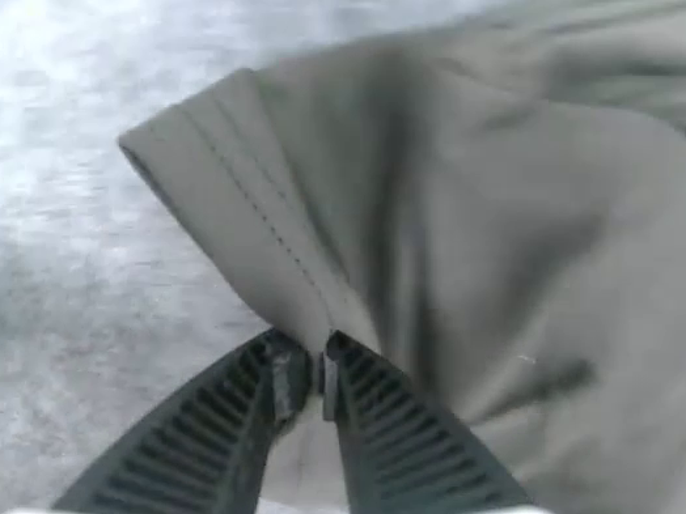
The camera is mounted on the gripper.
Give the 3D distance separating the point at (295, 41) and the point at (253, 111). Measure in m. Just the number.
0.021
How far is the point at (253, 111) from me, looking through this camera? Measure in m. Just the number.
0.136
is the point at (461, 47) behind the point at (365, 280) depth-wise
Yes or no?
no
Checking: how far is the point at (640, 124) from my camera right now? Measure in m. Just the number.
0.141
Let me know the depth of the point at (295, 41). Measure in m. Just the number.
0.140
how far away is the point at (335, 42) from the camera in this shot
Measure in m. Just the number.
0.139
Checking: how far is the point at (546, 224) from my camera right now? Measure in m. Just the number.
0.148
